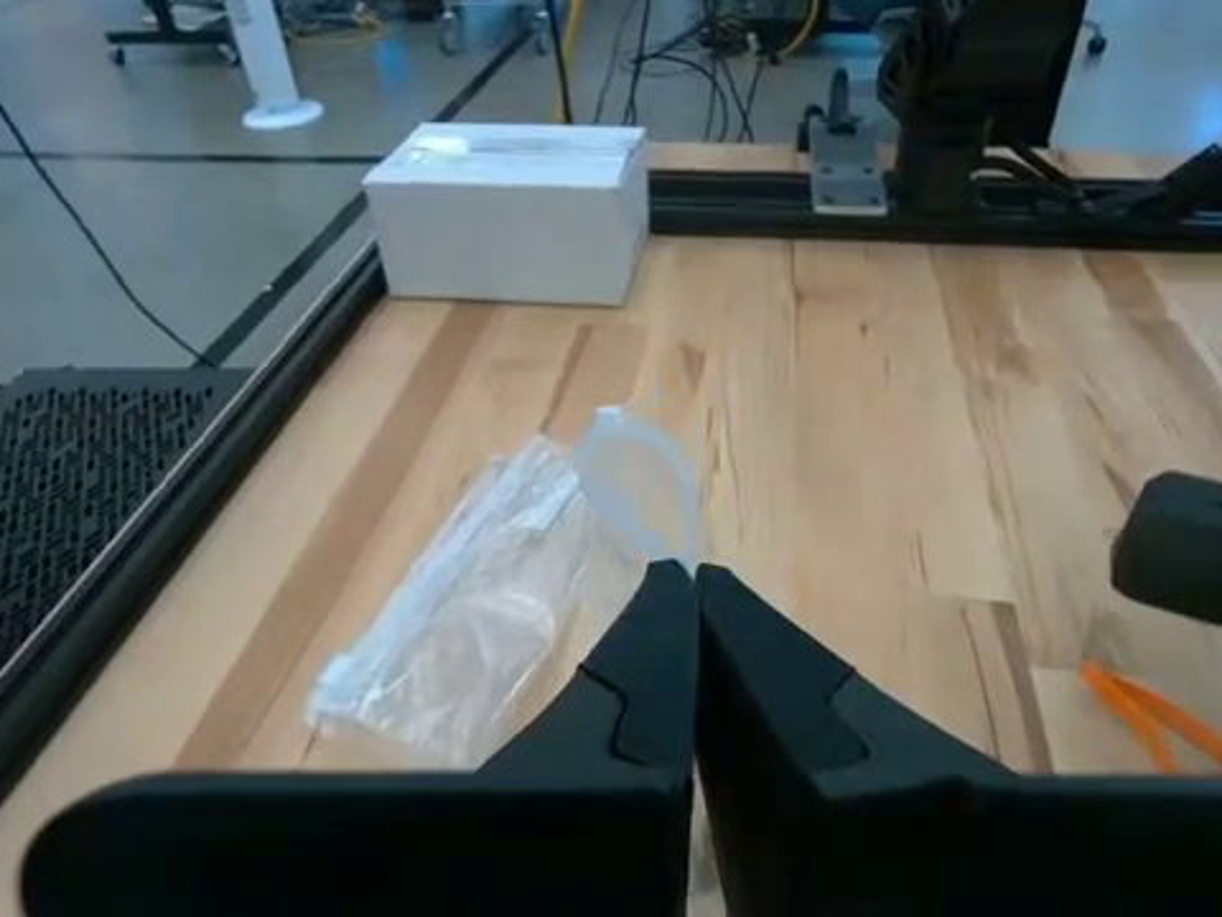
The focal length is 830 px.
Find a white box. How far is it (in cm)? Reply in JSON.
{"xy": [507, 202], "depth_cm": 48.8}
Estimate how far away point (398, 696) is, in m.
0.312
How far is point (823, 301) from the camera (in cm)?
51.8
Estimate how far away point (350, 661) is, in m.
0.325
